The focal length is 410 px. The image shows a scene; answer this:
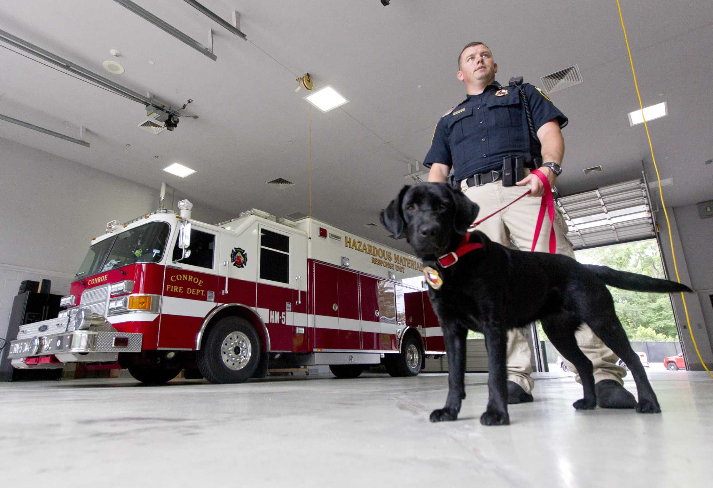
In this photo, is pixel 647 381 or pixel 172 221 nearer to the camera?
pixel 647 381

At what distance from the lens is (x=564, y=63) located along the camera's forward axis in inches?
271

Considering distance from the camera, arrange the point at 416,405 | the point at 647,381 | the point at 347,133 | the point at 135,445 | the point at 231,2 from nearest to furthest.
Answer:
the point at 135,445 → the point at 647,381 → the point at 416,405 → the point at 231,2 → the point at 347,133

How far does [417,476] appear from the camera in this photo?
2.45ft

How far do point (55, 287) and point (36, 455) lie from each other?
9691 mm

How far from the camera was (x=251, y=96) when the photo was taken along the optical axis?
749 cm

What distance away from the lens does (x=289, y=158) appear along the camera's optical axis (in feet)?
31.8

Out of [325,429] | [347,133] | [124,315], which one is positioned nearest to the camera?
[325,429]

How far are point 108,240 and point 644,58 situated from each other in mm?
8890

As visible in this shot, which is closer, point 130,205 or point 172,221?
point 172,221

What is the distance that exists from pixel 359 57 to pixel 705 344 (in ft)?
45.0

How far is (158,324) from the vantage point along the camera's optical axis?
15.5ft

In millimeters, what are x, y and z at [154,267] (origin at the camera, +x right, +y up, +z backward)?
(-2414, -279, -4863)

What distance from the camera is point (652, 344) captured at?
44.2ft

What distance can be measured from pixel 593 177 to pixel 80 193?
508 inches

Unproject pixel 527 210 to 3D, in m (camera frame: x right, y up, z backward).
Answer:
(0.99, 0.19, -2.34)

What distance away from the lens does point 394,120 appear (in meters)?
8.40

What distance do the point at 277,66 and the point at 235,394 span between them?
18.3 ft

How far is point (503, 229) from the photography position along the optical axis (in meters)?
2.46

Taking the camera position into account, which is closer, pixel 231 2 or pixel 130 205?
pixel 231 2

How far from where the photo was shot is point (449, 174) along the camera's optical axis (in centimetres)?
292

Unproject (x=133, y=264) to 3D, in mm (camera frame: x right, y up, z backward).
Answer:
(-2674, -246, -4867)

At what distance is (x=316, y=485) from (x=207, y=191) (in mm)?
11379
